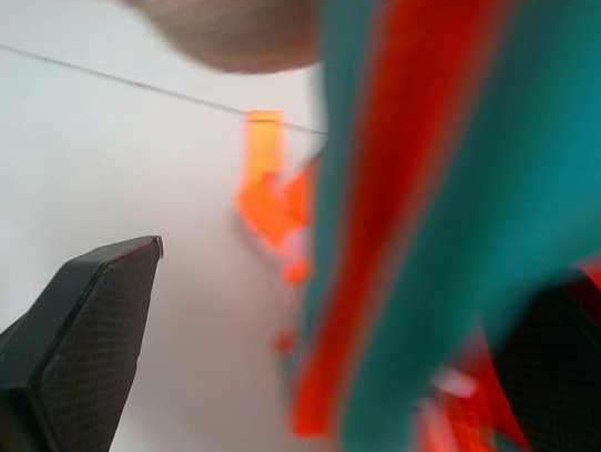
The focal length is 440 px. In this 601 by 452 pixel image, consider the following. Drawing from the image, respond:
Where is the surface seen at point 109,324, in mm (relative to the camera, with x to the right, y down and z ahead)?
(-32, 17, 72)

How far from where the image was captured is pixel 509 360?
0.081 metres

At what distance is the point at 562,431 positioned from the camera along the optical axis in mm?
70

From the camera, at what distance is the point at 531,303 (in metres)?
0.075

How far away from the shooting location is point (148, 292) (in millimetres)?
93

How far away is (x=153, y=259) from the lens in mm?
97

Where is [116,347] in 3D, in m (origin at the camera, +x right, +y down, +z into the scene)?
(-0.032, 0.021, 0.075)

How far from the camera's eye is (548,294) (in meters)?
0.071

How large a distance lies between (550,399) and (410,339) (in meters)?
0.025

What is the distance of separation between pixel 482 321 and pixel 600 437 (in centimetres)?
2.3

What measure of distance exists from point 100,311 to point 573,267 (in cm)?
7.5

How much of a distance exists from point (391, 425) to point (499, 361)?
0.079 ft

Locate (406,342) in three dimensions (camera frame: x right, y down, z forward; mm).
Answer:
(18, 20, 73)

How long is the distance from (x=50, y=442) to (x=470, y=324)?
6.5 centimetres

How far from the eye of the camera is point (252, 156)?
0.245 m

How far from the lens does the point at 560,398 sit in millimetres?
71

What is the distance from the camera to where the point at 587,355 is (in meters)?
0.065
